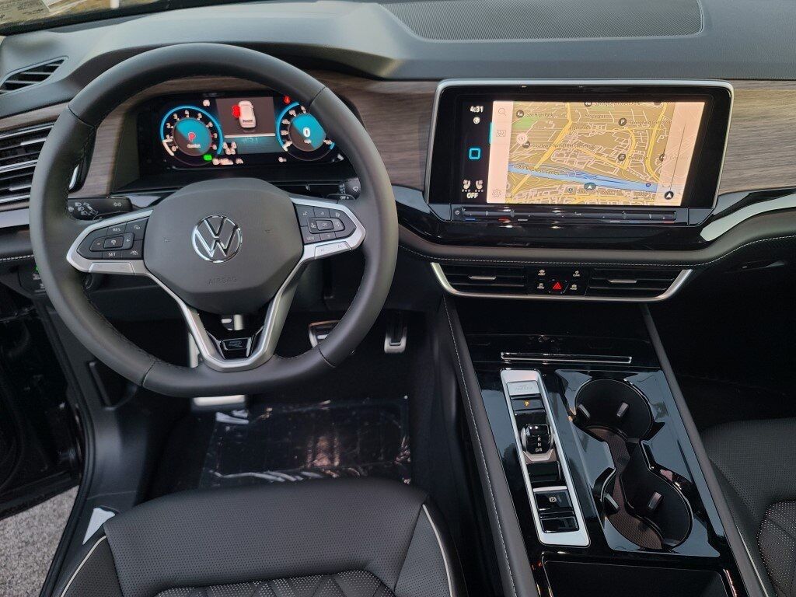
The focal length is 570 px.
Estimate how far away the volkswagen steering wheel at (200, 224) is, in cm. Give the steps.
Opposite edges: (30, 219), (397, 219)
True size ≈ 39.1 cm
Apparent size = 397 − 30 = 367 px
Distance = focal length × true size ÷ apparent size = 570 × 39.1 ÷ 367 = 60.7 cm
